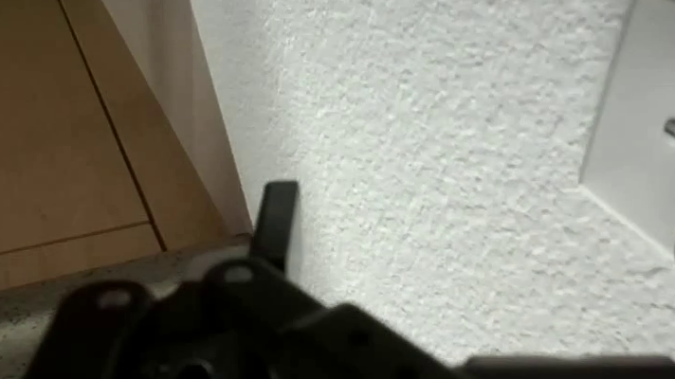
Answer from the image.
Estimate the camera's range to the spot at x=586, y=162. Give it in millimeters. 208 mm
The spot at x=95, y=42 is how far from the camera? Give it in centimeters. 91.9 cm
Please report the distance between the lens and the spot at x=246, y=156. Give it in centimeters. 53.8 cm
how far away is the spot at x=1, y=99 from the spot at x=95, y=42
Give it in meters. 0.184 m
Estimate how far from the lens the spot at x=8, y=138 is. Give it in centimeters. 70.6 cm
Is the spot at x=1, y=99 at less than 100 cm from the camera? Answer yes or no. Yes
